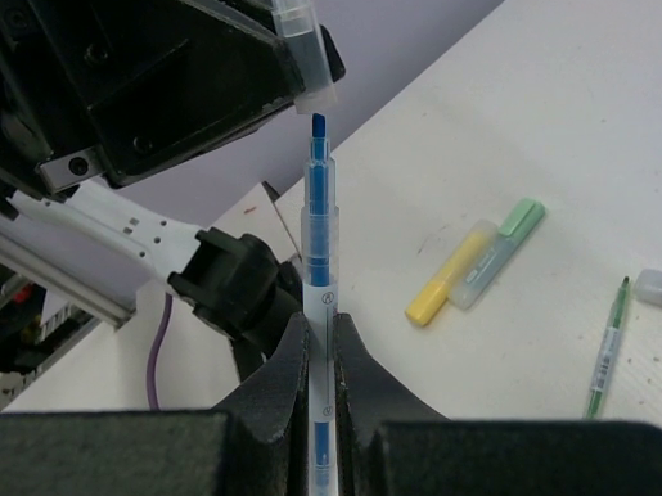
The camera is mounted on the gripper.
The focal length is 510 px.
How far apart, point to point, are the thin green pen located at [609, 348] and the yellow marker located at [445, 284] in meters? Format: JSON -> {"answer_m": 0.145}
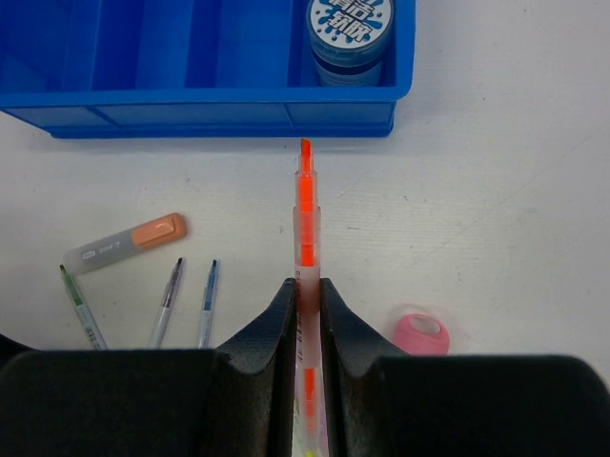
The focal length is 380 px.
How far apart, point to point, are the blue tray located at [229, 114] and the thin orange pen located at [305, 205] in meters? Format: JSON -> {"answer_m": 0.203}
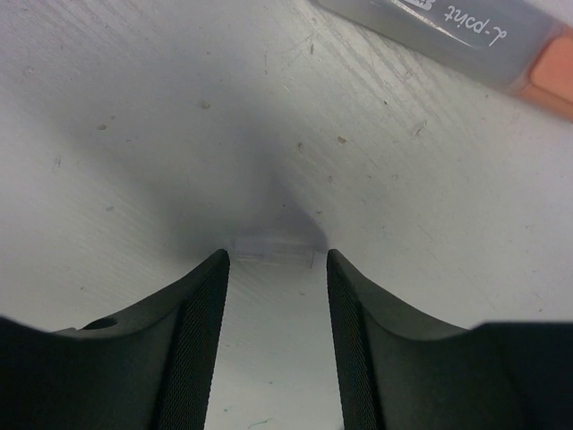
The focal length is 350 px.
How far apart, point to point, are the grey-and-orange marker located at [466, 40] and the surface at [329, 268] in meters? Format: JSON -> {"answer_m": 0.091}
